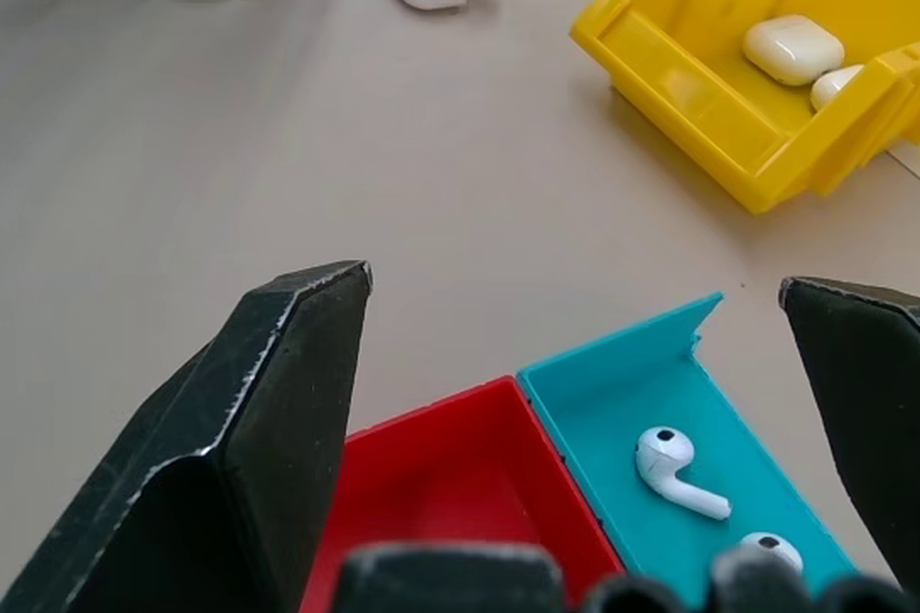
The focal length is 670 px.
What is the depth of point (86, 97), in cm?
23.3
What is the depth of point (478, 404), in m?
0.15
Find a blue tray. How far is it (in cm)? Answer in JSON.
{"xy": [635, 380], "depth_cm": 20.0}
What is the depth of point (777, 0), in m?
0.35
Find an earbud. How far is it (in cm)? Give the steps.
Location: (665, 450)
Opposite edges: (648, 431), (700, 512)
Size in pixels = √((700 - 648)² + (512 - 431)²) = 96 px
Physical size ≈ 2.5 cm
Distance = focal length · physical size / size in pixels = 670 · 2.5 / 96 = 17.4 cm
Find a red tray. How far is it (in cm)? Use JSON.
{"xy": [466, 466], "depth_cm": 17.0}
